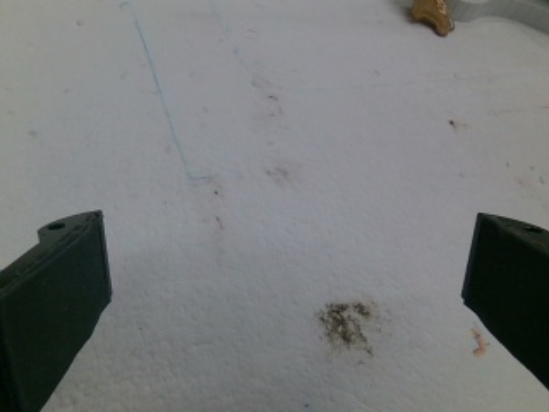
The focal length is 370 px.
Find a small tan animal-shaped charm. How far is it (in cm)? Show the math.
Pixel: (436, 18)
Endpoints: (412, 18), (450, 18)
Apparent size = 450 - 412 = 38 px
Physical size: about 3.1 cm
Depth = focal length * physical size / apparent size = 370 * 3.1 / 38 = 30.2 cm
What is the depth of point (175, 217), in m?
0.156
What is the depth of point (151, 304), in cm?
13.4
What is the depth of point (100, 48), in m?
0.208
